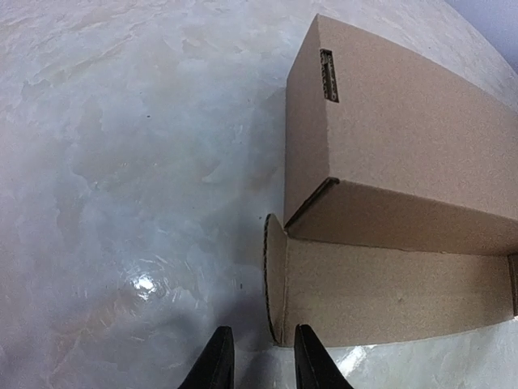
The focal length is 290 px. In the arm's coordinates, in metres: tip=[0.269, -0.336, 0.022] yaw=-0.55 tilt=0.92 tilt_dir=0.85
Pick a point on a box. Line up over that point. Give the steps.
Box: pixel (401, 153)
Where the gripper would land: (255, 335)
Error right in the picture ≈ 0.043 m
Error up in the picture ≈ 0.057 m
Picture right, in the arm's axes = (cos(yaw), sin(yaw)) = (cos(-0.55), sin(-0.55)) = (0.853, -0.523)
Picture up, in the arm's axes = (-sin(yaw), cos(yaw)) = (0.523, 0.853)
Move = error right * picture right + error up * picture up = 0.043 * (0.853, -0.523) + 0.057 * (0.523, 0.853) = (0.066, 0.026) m
New position = tip + move = (0.269, -0.336) + (0.066, 0.026) = (0.335, -0.310) m
Distance to move = sqrt(0.066^2 + 0.026^2) = 0.071 m
Already lined up (within 0.02 m)? 0.071 >= 0.02, so no
